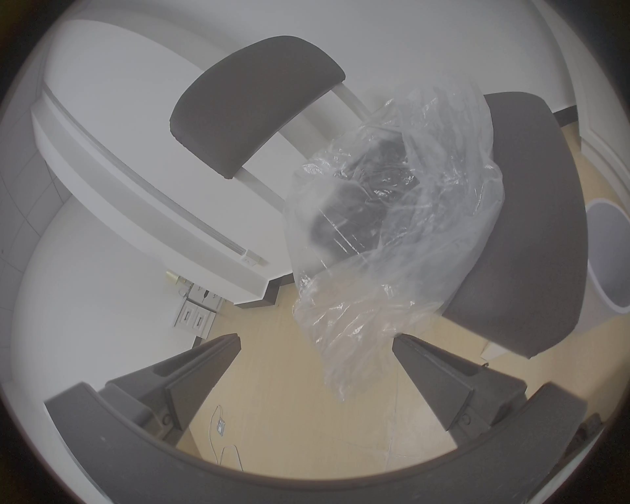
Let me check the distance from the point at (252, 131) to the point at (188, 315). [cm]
It's about 221.1cm.
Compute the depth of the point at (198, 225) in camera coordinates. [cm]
Somewhere near 75.5cm.
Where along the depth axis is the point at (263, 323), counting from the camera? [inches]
41.8in from the camera.
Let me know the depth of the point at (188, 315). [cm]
Around 166.5cm.
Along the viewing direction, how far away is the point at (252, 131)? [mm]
It's about 250mm away.
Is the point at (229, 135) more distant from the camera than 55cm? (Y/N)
N.
